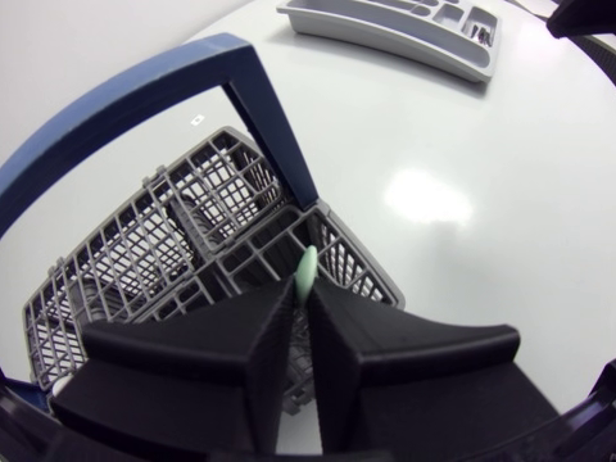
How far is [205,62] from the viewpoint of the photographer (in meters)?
0.058

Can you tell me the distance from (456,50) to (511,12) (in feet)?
1.332

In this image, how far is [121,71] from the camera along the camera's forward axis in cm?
42.5

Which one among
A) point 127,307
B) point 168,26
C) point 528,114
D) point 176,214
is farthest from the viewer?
point 168,26

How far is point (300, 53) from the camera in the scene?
39.5cm

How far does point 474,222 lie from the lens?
246 mm

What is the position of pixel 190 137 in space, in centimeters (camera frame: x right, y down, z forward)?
(-15.2, -11.9, 34.1)

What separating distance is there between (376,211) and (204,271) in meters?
0.180

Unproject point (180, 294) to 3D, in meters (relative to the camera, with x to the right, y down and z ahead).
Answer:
(-0.060, 0.031, 0.127)

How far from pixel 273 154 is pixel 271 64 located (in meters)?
0.371

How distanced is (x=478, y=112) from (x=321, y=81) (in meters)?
0.213

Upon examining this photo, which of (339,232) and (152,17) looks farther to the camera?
(152,17)

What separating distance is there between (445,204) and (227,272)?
8.60 inches

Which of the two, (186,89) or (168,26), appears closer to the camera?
(186,89)

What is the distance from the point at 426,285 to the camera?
23.0 centimetres

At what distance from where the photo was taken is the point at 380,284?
0.118 m

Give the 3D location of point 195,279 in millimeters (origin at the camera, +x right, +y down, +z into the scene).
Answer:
(-52, 23, 127)

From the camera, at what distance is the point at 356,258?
4.91 inches

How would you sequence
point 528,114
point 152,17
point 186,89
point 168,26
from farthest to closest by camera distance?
point 168,26 → point 152,17 → point 528,114 → point 186,89

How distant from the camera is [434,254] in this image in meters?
0.240

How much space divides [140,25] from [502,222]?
66.9cm

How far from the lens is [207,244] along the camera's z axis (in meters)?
0.137

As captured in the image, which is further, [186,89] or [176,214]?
[176,214]
